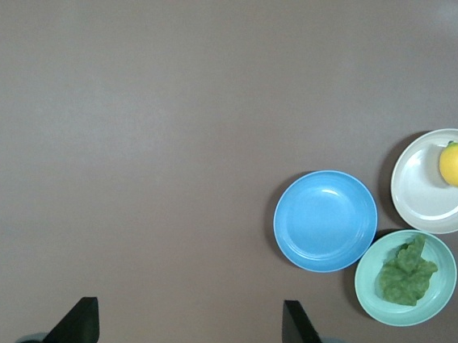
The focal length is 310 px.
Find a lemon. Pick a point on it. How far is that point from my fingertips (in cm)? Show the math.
Where the fingertips would meet: pixel (191, 315), depth ≈ 16.4 cm
Lemon: pixel (453, 156), depth ≈ 55.3 cm
Ahead = object depth - fingertip depth = 55.3 - 16.4 = 38.9 cm
Right of the fingertips ≈ 44.3 cm
Down from the fingertips ≈ -13.4 cm
Straight-line distance = √(ahead² + right² + down²) = √(38.9² + 44.3² + (-13.4)²) = 60.5 cm
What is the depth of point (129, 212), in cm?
62.1
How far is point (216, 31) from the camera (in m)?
0.571
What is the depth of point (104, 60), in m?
0.579
